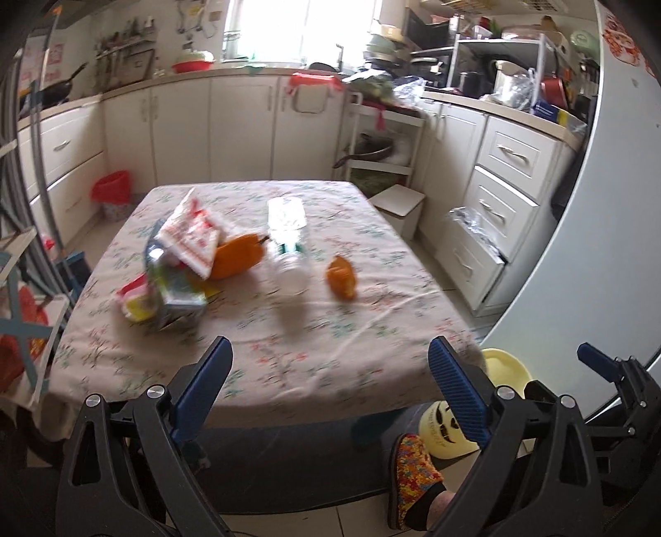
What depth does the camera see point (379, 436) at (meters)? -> 0.527 m
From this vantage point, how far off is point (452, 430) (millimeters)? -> 420 mm
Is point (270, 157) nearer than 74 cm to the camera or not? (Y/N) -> N
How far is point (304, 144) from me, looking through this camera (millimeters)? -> 1289 mm
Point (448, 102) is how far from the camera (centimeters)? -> 87.2 cm
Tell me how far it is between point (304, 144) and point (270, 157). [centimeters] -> 20.0 cm
